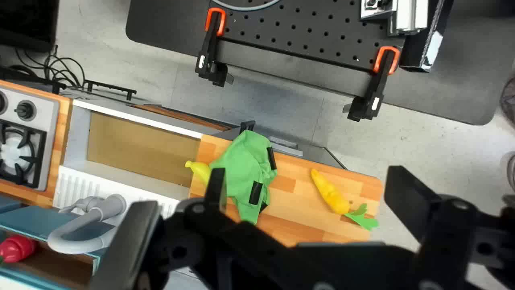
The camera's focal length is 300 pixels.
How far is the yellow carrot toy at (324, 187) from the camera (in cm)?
57.2
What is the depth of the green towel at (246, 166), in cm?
62.1
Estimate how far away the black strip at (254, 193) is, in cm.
61.4
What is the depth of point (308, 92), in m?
1.14
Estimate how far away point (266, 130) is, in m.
1.18
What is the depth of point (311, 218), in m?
0.63
